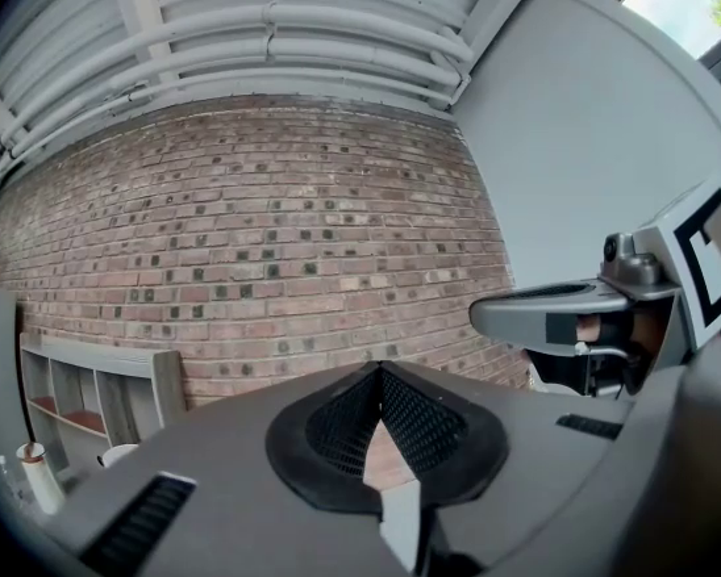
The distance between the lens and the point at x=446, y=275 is 28.7 inches.
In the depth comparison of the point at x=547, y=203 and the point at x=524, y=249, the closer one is the point at x=547, y=203.
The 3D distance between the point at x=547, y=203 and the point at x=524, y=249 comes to 9.4 inches.
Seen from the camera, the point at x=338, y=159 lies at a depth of 28.2 inches.
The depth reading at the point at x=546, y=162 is 21.1 inches.
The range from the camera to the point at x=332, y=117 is 29.8 inches.
